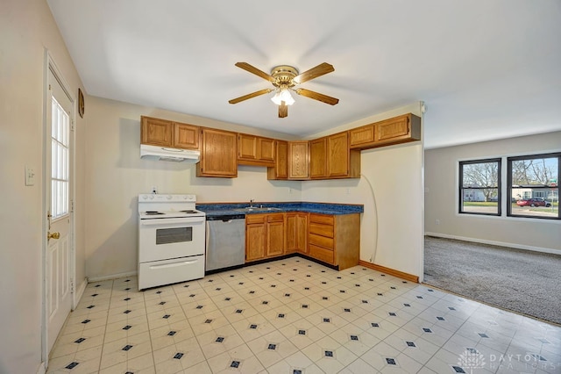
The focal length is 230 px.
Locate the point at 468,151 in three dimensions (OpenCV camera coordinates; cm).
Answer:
(500, -94, 611)

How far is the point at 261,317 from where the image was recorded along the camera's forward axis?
2.39m

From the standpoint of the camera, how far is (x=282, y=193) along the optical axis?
5219 mm

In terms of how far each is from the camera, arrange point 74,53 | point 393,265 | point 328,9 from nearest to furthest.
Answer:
point 328,9
point 74,53
point 393,265

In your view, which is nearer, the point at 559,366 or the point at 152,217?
the point at 559,366

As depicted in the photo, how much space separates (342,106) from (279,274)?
2.81 meters

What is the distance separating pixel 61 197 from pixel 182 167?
1795mm

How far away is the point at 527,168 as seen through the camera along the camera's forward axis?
5.30 metres

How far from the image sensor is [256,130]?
4820 millimetres

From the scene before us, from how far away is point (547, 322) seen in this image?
2.34m

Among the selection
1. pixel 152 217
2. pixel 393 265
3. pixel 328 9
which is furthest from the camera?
pixel 393 265

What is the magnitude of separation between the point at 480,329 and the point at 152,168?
4558 mm

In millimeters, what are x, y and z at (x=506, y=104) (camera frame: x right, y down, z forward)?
(3365, -1235, 3424)

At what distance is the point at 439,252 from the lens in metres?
4.98

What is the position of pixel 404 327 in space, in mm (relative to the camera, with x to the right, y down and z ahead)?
(1212, 1366, 2244)

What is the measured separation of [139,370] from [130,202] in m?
2.48

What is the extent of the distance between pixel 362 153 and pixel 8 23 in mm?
4218

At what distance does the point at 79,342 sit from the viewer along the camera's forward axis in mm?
1965

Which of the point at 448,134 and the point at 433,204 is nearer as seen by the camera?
the point at 448,134

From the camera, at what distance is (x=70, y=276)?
2434 millimetres

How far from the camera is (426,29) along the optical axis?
6.09 feet

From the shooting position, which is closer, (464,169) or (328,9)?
(328,9)

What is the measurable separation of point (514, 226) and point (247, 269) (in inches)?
245
